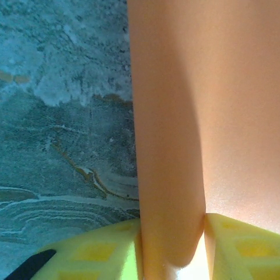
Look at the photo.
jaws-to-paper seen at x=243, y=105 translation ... 1 inch right, then 2 inches up, then 0 inches forward.
